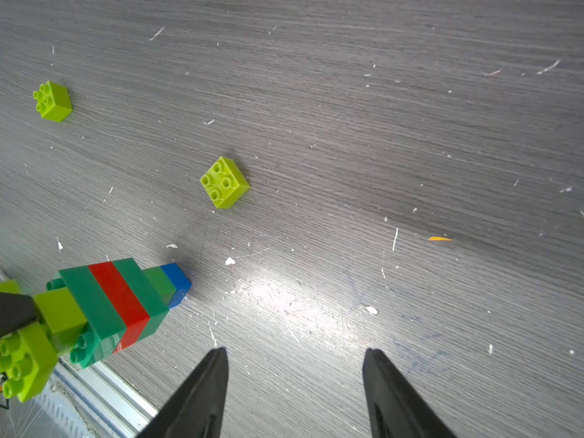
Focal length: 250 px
1. In the eye-in-hand camera, how far vertically is the loose green brick located at (225, 183) from the gripper's approach line? Tell me briefly.
Target offset 17 mm up.
2. Should the hand be moved left or right to match up with the loose green brick located at (225, 183)? Tell me briefly.
For the loose green brick located at (225, 183), it's left.
3. Left or right of the gripper: the red block located at (114, 299)? Tell me briefly.
Left, judging by the image.
4. If the gripper moves 150 mm in the direction it points, is it still short of the red block located at (114, 299), or not?
No
5. Give the along-axis distance from the fingertip plane to the loose green brick located at (225, 183). Tell me briefly.
150 mm.
